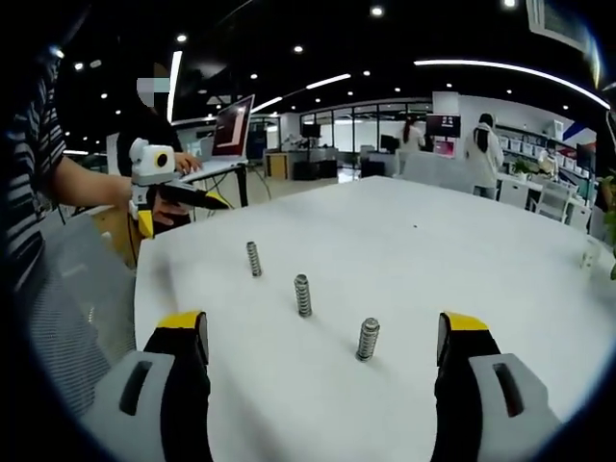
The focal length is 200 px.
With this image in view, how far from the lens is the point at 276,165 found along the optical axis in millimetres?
5163

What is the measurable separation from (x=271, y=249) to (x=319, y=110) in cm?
633.6

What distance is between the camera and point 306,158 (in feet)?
17.085

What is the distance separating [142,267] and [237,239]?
246 mm

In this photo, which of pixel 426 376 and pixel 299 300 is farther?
pixel 299 300

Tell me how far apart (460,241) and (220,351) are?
49.7cm

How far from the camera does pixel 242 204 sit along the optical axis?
3.040ft

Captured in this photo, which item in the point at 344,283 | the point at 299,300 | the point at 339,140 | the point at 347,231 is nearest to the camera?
the point at 299,300

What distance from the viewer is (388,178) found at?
112.5 centimetres

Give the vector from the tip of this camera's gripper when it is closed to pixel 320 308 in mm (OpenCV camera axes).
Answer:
(1, 40, 122)

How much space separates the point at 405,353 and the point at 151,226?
1.011 ft

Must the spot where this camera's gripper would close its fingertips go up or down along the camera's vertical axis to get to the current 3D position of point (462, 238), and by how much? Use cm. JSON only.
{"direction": "up", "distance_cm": 3.9}

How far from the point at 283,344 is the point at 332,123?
6271 millimetres

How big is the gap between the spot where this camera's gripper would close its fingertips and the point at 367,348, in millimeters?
75

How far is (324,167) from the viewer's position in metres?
5.189

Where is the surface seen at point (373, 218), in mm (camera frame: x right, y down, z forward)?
(156, -27, 533)

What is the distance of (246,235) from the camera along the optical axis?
0.470 meters

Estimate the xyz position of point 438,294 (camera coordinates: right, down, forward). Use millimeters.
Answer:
(177, 94, 246)

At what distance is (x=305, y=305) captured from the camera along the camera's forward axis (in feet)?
0.740

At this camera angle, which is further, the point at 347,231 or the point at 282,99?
the point at 282,99

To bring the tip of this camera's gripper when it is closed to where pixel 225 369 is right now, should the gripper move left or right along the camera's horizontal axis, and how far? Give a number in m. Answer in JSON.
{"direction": "left", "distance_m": 0.097}

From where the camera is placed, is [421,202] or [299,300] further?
[421,202]

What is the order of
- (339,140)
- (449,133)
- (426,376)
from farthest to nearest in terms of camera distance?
1. (339,140)
2. (449,133)
3. (426,376)

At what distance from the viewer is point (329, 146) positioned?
18.176ft

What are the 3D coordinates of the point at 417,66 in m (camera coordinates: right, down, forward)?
(2.252, -3.605, 3.041)

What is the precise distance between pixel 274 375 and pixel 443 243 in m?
0.409

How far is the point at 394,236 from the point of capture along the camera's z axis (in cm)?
42.9
